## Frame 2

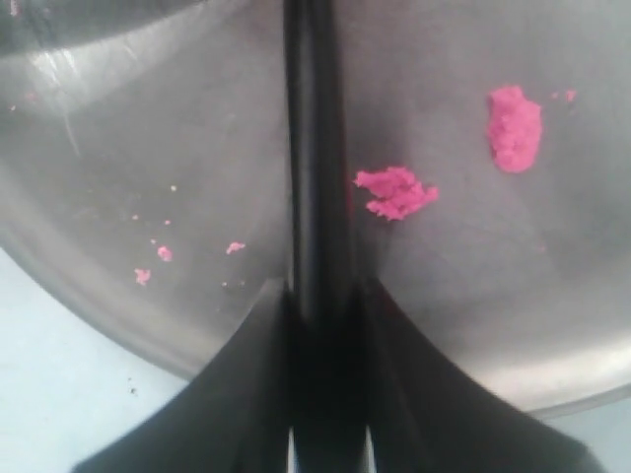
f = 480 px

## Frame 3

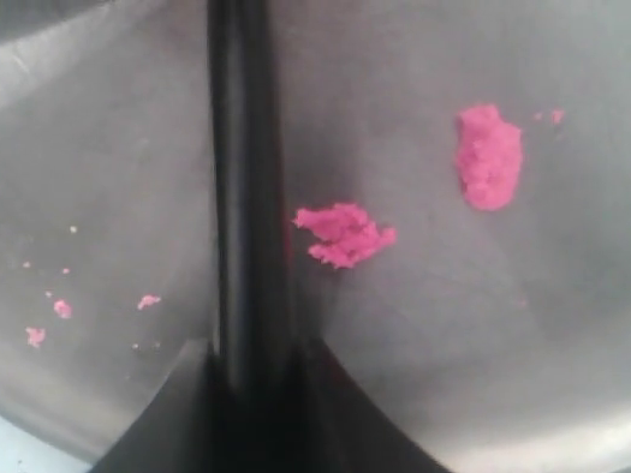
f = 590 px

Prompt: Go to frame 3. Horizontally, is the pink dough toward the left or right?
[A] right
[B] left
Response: [A]

